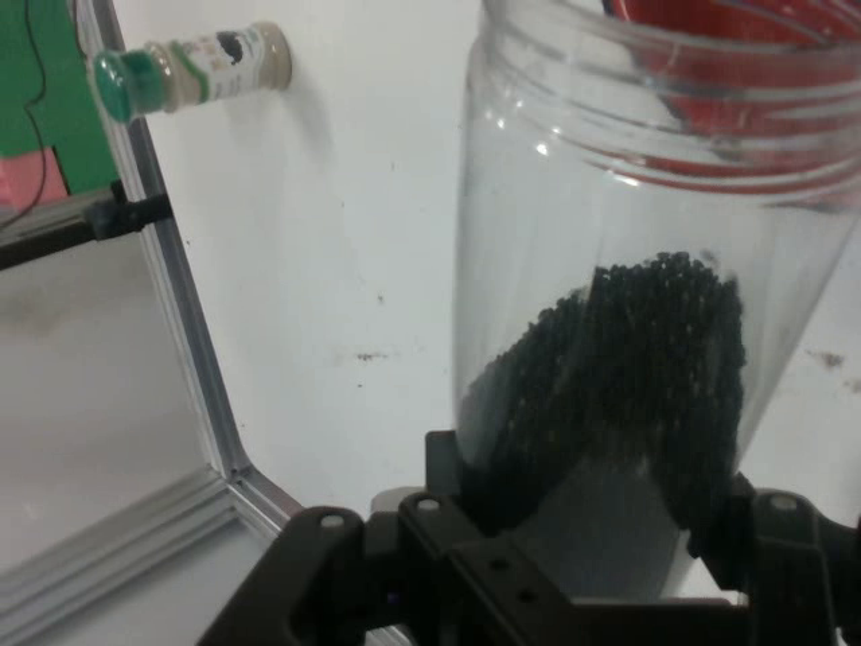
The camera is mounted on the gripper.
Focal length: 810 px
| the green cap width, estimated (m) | 0.036 |
